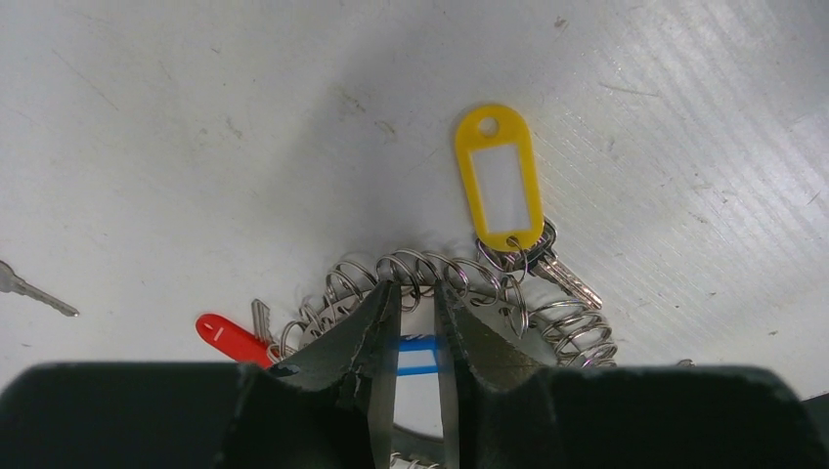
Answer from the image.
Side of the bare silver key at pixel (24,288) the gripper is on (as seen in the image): right
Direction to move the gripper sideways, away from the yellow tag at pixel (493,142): left.
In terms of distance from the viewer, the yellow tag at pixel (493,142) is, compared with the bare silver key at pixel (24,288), closer.
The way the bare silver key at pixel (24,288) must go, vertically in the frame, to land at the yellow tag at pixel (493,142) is up.
